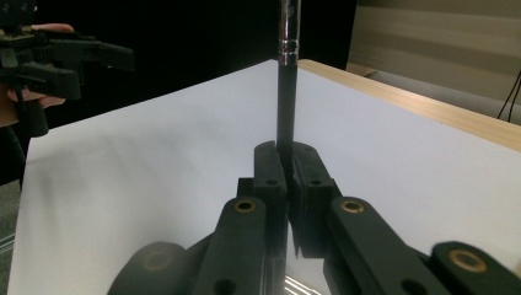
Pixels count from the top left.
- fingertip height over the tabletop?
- 0.138 meters
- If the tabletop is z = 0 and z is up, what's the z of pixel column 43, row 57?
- 0.147 meters
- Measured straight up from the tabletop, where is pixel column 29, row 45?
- 0.159 meters
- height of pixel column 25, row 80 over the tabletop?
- 0.147 meters
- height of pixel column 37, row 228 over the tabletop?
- 0.000 meters
